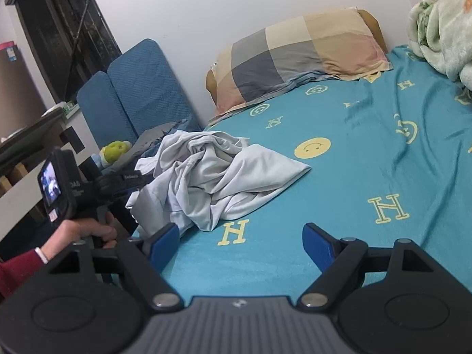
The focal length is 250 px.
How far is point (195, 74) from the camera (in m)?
1.276
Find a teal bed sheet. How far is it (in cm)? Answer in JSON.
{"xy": [396, 147], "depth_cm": 34.9}
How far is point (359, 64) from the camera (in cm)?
74.2
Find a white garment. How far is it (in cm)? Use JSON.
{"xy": [209, 176], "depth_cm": 36.3}
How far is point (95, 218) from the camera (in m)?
0.298
